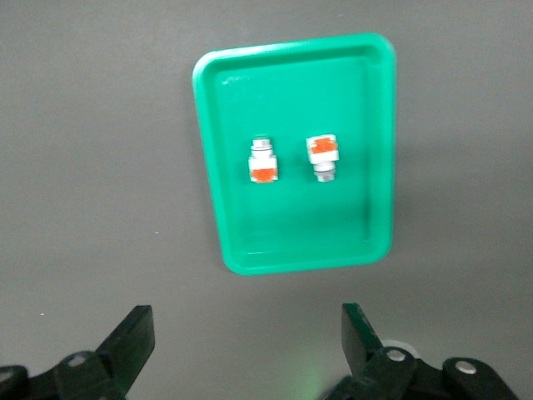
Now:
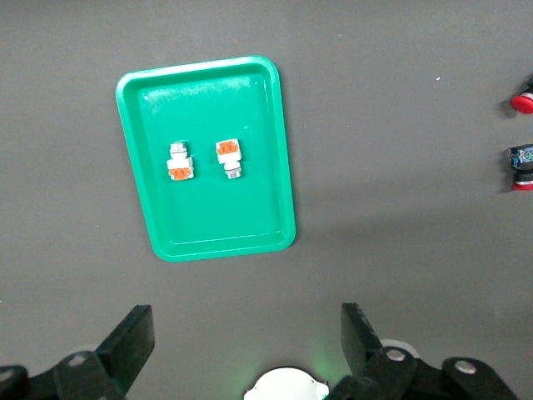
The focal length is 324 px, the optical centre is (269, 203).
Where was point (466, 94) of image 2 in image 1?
out of view
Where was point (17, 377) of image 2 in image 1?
on the gripper
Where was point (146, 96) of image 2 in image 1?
[224, 80]
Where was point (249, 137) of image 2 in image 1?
[344, 132]
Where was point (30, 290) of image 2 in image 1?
[75, 303]
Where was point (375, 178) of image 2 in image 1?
[484, 182]
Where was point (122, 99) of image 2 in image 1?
[200, 84]
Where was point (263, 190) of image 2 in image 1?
[355, 194]
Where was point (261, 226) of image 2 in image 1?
[348, 235]
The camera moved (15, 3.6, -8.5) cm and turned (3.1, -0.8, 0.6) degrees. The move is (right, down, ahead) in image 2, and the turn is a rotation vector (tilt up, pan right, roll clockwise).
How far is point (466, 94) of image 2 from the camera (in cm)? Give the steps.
In image 1: out of view, so can't triangulate
Estimated depth ≈ 53.8 cm
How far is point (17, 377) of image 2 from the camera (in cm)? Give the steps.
In image 1: it moves with the camera, so can't triangulate
Estimated depth ≈ 9.7 cm
